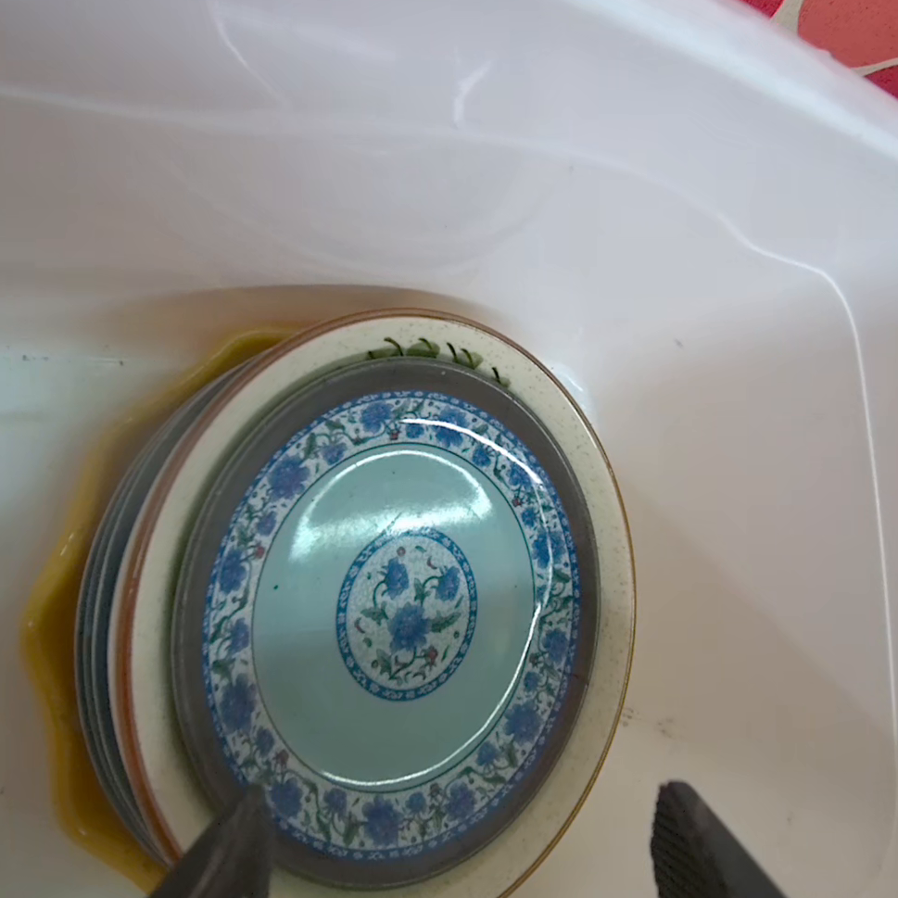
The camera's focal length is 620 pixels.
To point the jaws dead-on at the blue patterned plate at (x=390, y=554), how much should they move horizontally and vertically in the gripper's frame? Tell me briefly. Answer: Shift 2.5cm left and 2.9cm down.
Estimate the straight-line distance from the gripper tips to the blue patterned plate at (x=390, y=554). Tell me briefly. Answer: roughly 11.1cm
